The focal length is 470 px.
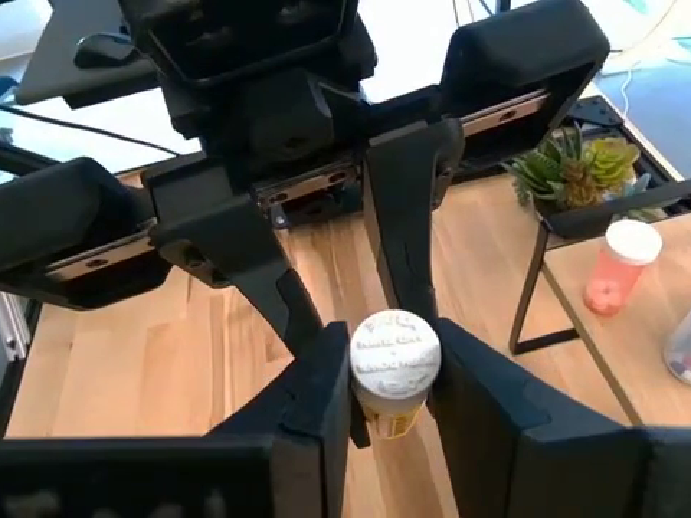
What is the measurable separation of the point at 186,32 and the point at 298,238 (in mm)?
454

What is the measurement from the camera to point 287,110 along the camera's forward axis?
4.98 inches

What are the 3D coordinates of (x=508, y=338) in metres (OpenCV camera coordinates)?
(0.155, 0.076, 0.440)

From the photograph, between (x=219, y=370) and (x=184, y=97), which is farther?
(x=219, y=370)

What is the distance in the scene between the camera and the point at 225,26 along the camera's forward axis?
0.360ft

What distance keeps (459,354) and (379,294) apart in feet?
1.342

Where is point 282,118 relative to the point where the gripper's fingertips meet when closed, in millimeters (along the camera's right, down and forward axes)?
(-28, -57, 17)

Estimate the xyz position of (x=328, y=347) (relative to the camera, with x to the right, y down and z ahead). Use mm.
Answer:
(-3, 17, 89)

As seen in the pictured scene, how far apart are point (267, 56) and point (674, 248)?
0.302 metres

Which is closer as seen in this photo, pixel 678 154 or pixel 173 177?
pixel 173 177

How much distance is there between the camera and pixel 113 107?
2.645 feet

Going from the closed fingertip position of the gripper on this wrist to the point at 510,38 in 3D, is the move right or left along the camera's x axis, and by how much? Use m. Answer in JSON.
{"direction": "right", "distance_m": 0.037}

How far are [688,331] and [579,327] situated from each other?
0.200ft

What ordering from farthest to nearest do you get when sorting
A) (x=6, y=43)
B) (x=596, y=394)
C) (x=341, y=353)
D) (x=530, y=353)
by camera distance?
(x=6, y=43) → (x=530, y=353) → (x=596, y=394) → (x=341, y=353)

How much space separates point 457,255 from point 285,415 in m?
0.464

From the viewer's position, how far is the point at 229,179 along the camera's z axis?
13.3 centimetres

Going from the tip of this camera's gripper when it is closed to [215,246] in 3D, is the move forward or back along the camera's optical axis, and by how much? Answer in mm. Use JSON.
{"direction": "forward", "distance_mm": 27}

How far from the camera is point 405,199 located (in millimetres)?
136

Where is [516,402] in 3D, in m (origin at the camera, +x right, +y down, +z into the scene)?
(0.025, 0.021, 0.067)

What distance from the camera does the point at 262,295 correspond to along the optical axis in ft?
0.472

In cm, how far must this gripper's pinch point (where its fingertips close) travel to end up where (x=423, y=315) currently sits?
3.0

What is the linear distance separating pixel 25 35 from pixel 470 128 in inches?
138.16

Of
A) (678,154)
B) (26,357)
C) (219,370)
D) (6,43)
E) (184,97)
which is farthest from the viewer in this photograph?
(6,43)

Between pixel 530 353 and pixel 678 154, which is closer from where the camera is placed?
pixel 530 353

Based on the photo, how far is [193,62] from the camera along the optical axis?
4.52 inches

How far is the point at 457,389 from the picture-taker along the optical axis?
8.0 cm

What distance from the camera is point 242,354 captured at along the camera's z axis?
47.5 cm
